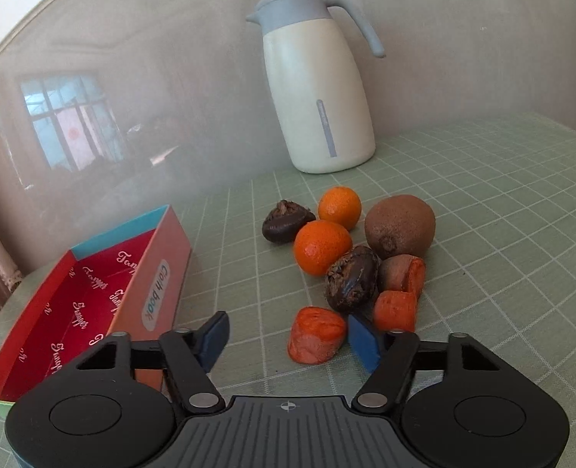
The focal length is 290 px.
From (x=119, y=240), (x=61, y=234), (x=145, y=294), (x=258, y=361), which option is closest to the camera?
(x=258, y=361)

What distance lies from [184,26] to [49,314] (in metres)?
0.453

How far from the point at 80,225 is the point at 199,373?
58.5cm

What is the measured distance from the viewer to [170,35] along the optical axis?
0.359m

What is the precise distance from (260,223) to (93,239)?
8.18 inches

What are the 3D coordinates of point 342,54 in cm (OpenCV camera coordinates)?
(6.8, -23.1, 31.1)

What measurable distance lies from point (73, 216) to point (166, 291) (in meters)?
0.437

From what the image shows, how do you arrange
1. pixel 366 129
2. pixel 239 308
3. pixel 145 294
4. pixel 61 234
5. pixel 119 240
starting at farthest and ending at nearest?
pixel 61 234
pixel 366 129
pixel 119 240
pixel 239 308
pixel 145 294

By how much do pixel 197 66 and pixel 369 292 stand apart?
0.434 m

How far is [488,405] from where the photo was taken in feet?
0.154

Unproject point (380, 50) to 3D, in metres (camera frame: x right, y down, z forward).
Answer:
(0.121, -0.245, 0.312)

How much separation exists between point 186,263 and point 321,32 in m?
0.315

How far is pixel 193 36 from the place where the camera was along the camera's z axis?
367 mm

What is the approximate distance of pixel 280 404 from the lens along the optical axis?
0.059 metres

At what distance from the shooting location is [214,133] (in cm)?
45.0

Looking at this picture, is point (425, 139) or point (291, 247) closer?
point (291, 247)

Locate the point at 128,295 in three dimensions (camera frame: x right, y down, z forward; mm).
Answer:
(-104, 39, 164)

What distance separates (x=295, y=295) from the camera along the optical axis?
0.203 m

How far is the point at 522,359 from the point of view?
0.335ft

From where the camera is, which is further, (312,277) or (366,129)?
(366,129)

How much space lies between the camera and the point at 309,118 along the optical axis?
0.339 meters

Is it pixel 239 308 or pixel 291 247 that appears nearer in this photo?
pixel 239 308

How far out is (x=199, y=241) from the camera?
1.056 ft
